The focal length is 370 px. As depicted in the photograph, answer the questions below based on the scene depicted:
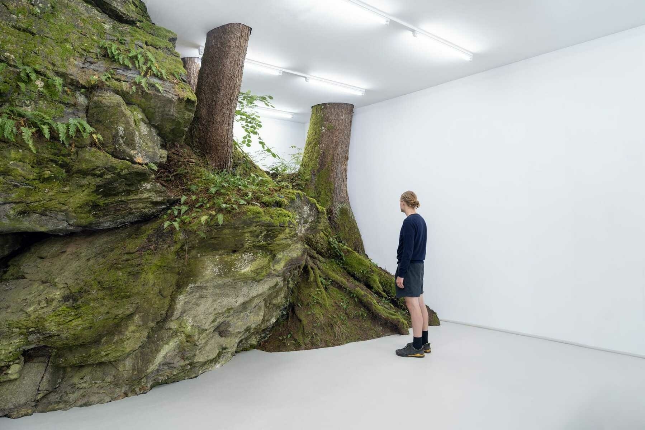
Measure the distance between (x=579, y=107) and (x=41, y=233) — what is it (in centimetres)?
717

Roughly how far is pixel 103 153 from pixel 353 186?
6464 mm

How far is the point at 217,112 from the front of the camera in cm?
517

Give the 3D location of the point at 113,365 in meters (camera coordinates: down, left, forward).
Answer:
(1.43, 1.99, 3.51)

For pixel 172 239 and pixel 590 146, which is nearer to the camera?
pixel 172 239

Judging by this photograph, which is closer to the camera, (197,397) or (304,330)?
(197,397)

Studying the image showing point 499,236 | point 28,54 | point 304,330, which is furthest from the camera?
point 499,236

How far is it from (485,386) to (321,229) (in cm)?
273

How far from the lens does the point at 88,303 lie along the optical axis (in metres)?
3.36

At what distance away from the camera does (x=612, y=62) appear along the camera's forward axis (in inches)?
207

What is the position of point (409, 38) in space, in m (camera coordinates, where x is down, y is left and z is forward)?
(-2.64, -1.30, 5.53)

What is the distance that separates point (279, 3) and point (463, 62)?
3396 mm

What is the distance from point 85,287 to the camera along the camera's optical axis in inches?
133

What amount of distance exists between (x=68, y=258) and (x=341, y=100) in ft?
21.6

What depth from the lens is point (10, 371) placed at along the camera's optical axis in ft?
10.1

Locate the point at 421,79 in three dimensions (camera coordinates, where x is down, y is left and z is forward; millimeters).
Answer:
(-2639, -1932, 7211)

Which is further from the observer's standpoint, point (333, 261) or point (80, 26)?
point (333, 261)

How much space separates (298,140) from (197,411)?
9045 millimetres

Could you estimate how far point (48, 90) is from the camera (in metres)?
3.34

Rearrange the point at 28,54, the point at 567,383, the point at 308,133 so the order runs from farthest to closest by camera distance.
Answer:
the point at 308,133
the point at 567,383
the point at 28,54

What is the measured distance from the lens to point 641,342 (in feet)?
15.8

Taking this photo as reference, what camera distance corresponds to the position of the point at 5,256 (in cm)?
363

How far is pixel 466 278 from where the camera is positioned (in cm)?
673
